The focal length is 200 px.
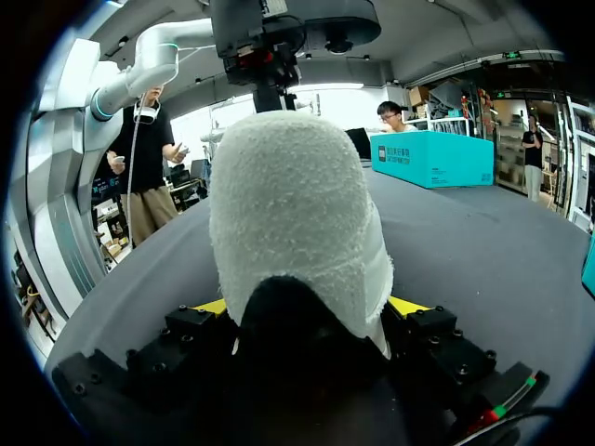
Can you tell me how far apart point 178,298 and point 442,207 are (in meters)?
0.393

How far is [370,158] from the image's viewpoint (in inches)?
54.55

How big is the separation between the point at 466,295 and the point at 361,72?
18.162ft

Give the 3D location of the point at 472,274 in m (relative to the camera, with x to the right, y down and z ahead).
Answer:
(0.145, 0.041, 0.129)

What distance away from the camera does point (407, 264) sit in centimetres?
16.5

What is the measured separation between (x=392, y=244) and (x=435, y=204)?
17.6 cm

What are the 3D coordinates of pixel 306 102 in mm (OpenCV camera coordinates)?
(-52, -1100, 1452)

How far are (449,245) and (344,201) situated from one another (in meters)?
0.186

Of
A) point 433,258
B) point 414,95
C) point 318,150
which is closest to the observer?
point 318,150

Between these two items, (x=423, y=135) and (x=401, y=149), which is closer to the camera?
(x=423, y=135)

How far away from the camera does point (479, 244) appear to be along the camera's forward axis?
0.544 feet

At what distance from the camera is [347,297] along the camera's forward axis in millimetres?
64

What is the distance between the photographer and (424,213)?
0.891 feet

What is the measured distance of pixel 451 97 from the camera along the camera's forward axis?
211.5 cm

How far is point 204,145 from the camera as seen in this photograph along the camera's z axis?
68.52 inches

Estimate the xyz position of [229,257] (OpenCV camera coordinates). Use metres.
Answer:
(-0.028, 0.010, 0.062)

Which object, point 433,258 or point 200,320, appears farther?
point 433,258

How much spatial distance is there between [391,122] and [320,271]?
1716 mm

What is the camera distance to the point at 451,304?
10.9 cm

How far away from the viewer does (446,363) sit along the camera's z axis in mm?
40

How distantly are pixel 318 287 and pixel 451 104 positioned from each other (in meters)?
3.821

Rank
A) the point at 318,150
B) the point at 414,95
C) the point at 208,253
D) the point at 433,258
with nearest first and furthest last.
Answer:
the point at 318,150, the point at 433,258, the point at 208,253, the point at 414,95

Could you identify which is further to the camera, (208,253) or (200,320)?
(208,253)
